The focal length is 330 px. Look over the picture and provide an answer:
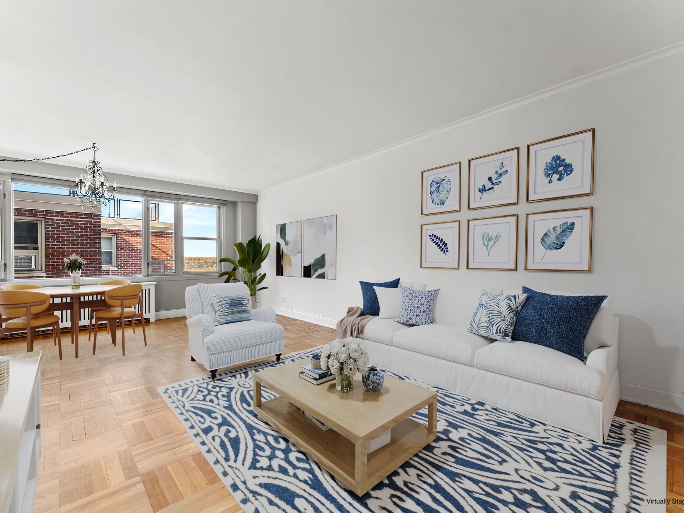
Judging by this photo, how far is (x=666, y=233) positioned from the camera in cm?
258

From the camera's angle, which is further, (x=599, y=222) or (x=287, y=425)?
(x=599, y=222)

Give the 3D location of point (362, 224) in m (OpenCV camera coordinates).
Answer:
(0.29, -0.47, 4.83)

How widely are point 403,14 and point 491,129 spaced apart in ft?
6.08

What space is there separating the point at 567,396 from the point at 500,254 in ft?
4.96

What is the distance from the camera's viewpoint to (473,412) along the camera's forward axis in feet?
8.14

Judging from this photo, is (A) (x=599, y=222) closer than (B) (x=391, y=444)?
No

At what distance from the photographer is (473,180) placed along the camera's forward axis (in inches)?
142

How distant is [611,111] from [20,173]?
7.17m

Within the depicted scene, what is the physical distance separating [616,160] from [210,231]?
6.49 m

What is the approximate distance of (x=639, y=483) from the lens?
5.77 feet

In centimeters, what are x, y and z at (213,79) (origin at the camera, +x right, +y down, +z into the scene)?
(-108, -148, 269)

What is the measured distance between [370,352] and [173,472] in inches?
83.4

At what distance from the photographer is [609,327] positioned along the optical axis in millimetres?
2475

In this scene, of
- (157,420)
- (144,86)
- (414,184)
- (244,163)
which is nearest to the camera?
(157,420)

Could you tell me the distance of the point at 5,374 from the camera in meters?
1.57

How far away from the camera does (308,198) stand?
5762 millimetres

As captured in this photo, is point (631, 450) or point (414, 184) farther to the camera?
point (414, 184)

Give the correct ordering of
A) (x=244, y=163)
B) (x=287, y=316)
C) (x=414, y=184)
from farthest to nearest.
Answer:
(x=287, y=316)
(x=244, y=163)
(x=414, y=184)

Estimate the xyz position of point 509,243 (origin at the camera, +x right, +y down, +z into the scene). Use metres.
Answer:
(1.65, -0.13, 3.34)

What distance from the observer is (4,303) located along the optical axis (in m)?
3.24

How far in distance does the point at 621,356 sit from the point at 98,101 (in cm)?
507

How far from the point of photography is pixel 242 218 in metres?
6.89
